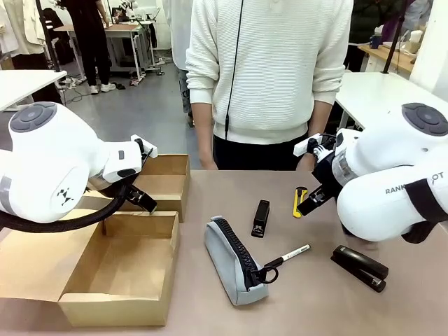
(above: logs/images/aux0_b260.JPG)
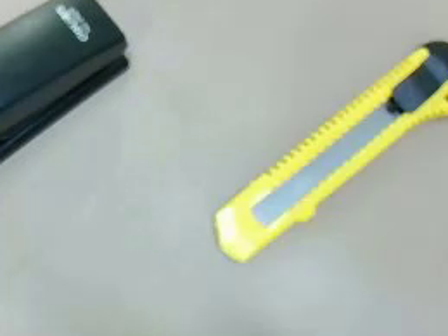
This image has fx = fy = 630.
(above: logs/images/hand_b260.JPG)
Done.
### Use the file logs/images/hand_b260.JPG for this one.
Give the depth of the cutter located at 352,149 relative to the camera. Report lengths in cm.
26.2 centimeters

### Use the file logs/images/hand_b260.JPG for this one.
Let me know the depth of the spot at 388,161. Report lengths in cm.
27.0 centimeters

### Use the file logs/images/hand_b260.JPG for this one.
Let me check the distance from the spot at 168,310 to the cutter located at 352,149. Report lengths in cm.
10.1 centimeters

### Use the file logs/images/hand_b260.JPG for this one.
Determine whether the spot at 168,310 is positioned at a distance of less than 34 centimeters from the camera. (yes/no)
yes

